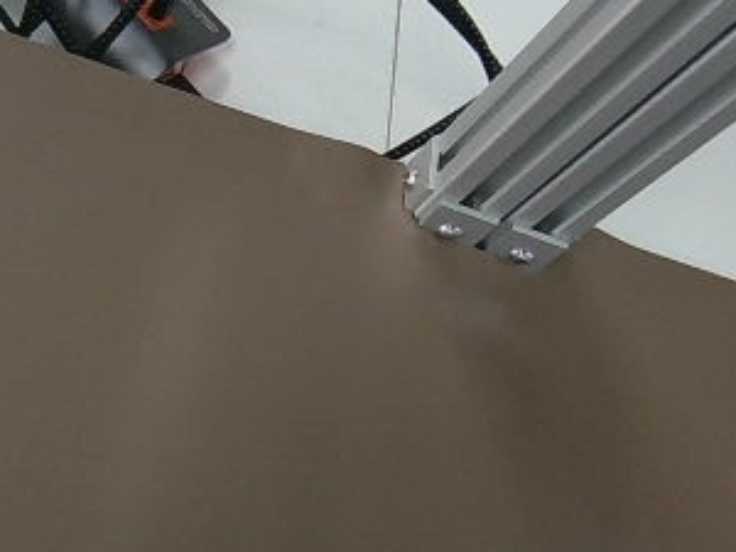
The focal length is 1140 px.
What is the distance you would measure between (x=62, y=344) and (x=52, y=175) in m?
0.064

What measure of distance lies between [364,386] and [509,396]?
6.4cm

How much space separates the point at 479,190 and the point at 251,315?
104mm

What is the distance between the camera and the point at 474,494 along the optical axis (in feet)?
1.381

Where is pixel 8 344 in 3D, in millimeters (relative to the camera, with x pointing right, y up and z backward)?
(-116, -22, -363)

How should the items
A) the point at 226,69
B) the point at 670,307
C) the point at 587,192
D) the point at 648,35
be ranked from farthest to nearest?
the point at 226,69 → the point at 670,307 → the point at 587,192 → the point at 648,35

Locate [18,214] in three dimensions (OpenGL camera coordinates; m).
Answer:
(-0.119, 0.021, -0.384)

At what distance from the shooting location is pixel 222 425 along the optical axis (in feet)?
1.265

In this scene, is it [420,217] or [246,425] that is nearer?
[246,425]

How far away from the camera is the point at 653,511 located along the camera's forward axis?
45.7 cm

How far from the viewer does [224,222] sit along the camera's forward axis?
422mm

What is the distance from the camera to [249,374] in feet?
1.309

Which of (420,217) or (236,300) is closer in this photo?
(236,300)

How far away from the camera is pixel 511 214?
0.451m

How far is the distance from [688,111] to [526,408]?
0.421ft

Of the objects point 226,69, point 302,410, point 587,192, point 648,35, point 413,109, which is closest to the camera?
point 648,35

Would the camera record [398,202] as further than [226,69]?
No

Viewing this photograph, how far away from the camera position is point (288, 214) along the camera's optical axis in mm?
436

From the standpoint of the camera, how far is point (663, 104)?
1.284 feet

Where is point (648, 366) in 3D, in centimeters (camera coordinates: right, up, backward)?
(11.8, -3.8, -48.9)

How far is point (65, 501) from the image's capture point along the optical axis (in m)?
0.349

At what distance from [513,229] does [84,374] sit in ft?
0.588

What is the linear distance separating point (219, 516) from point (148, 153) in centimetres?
13.7
